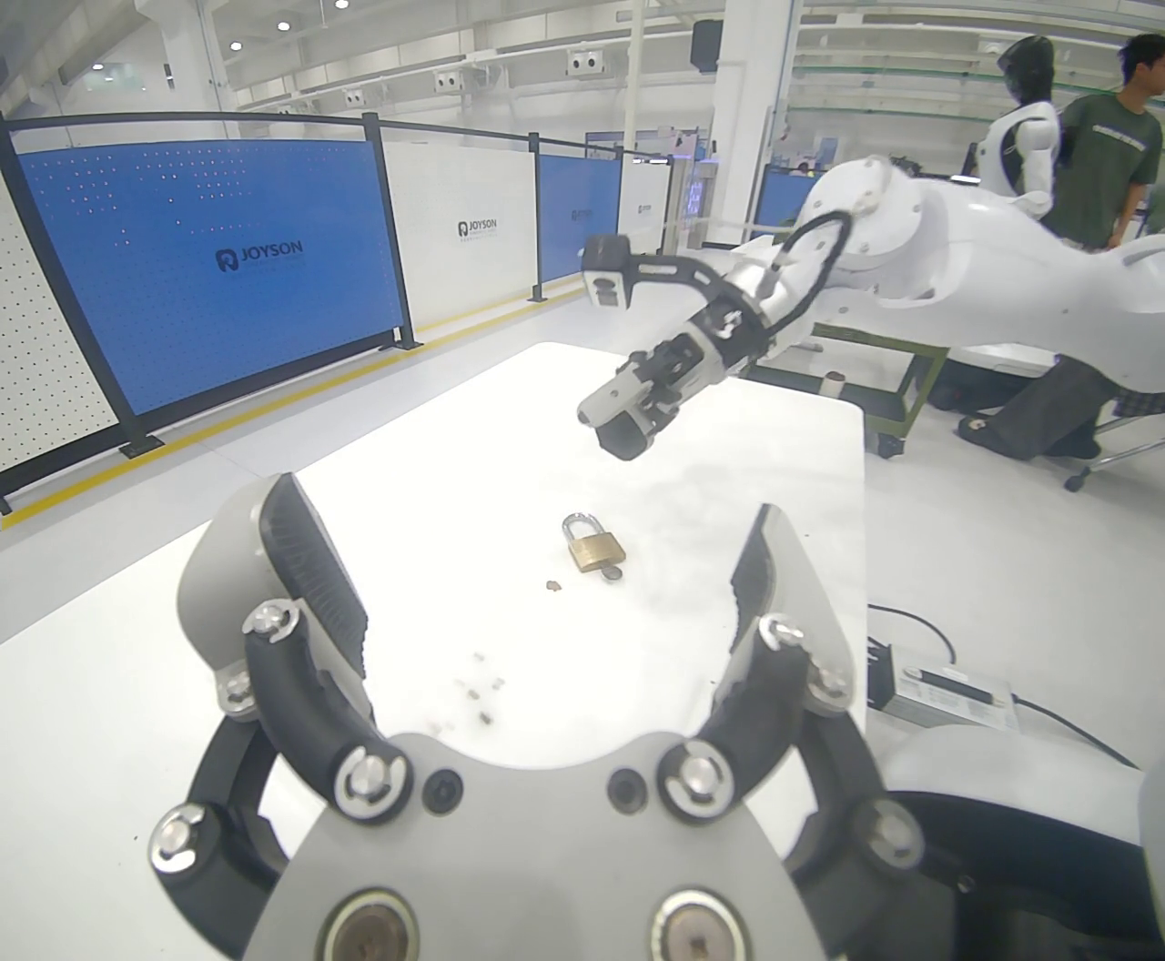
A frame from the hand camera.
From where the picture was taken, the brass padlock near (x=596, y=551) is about 40.0 centimetres away.
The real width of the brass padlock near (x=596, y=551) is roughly 4.5 centimetres.
